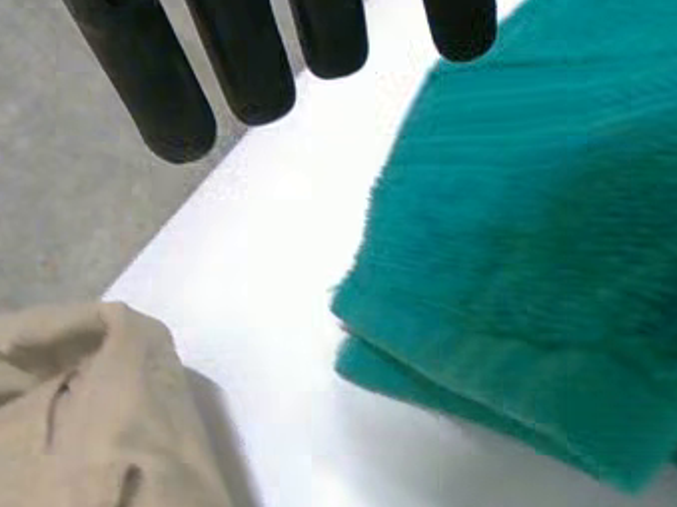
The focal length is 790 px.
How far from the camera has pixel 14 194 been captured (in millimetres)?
628

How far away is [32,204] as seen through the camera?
0.634 meters

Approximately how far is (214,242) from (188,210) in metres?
0.126

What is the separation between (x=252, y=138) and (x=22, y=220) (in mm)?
185

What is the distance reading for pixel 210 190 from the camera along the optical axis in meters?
0.634

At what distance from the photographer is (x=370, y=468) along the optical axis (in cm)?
25.0

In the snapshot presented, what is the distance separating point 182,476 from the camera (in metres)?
0.232

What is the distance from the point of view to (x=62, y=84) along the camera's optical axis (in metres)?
0.634

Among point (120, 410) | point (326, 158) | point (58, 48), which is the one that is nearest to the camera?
point (120, 410)

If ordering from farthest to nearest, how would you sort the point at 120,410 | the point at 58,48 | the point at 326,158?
the point at 58,48 → the point at 326,158 → the point at 120,410

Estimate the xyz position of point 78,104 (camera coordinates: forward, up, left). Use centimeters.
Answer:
(64.0, 11.7, 20.0)

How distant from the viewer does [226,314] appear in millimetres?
420

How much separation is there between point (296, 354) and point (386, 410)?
0.251ft

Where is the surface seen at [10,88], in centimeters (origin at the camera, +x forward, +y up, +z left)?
(61.9, 12.4, 24.3)

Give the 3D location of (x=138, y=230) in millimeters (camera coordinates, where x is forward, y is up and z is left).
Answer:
(669, 19, 161)

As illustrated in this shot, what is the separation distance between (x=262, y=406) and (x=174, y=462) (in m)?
0.090

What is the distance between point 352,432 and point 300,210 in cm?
19.6

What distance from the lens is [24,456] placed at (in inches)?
12.18

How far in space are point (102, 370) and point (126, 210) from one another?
0.410 m

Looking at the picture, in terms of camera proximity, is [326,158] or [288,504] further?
[326,158]

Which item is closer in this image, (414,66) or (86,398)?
(86,398)

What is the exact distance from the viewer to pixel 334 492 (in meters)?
0.255

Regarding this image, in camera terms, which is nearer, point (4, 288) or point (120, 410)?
point (120, 410)
